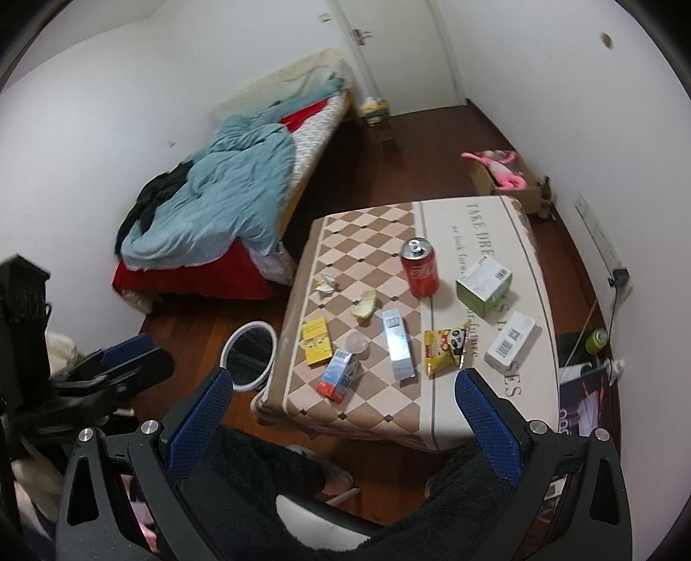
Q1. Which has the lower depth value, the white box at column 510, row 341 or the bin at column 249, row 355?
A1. the white box

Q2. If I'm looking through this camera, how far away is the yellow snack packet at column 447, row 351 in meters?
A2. around 0.395 metres

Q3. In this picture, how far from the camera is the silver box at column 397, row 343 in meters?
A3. around 0.448 metres

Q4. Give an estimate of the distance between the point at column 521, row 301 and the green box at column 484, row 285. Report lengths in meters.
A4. around 0.101 metres

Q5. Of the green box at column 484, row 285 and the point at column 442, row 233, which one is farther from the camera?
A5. the point at column 442, row 233

